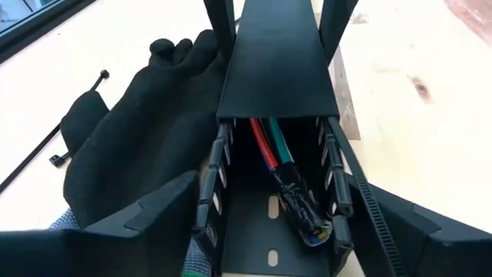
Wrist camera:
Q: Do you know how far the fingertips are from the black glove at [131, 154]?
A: 0.082 metres in a straight line.
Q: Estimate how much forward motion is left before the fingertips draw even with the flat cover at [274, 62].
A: 0.043 metres along the approach axis.
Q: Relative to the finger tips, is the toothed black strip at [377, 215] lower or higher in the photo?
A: The toothed black strip at [377, 215] is lower in the photo.
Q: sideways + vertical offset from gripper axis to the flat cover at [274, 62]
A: Move the gripper 0.004 metres to the right and 0.049 metres up.
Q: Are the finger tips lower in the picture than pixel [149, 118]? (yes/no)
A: Yes.
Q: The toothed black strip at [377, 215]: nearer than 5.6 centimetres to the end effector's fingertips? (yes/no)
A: Yes
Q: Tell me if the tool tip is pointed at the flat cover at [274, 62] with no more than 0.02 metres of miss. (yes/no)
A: No
